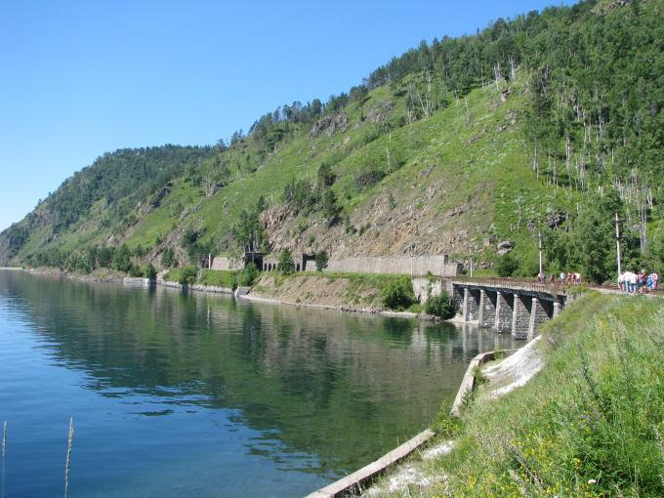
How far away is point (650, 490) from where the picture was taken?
9.10 m

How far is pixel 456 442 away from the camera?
16094 millimetres

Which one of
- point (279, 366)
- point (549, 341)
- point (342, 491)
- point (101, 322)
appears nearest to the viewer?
point (342, 491)

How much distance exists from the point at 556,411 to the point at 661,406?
7.34 feet

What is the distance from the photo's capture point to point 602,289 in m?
43.0

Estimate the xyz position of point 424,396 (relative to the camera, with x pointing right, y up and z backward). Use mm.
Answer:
(5803, -9304, -31375)

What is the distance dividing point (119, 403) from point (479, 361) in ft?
77.8

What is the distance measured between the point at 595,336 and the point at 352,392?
16.7m

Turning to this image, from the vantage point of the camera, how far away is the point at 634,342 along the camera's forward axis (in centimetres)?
1515

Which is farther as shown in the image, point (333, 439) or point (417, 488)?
point (333, 439)

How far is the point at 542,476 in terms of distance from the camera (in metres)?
10.0

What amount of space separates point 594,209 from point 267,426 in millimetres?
56814

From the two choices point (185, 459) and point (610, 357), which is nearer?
point (610, 357)

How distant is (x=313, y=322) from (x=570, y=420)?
61936 millimetres

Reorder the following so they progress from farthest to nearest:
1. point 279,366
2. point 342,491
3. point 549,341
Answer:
1. point 279,366
2. point 549,341
3. point 342,491

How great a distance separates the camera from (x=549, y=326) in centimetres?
3419

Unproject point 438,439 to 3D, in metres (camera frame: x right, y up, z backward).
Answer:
(3.99, -7.12, -18.61)

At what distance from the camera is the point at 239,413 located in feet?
93.6

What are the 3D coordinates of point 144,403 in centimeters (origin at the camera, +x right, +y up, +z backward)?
(-1143, -941, -3034)

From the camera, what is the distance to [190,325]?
66.1 m

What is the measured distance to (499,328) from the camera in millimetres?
64438

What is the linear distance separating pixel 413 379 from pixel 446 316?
138 ft
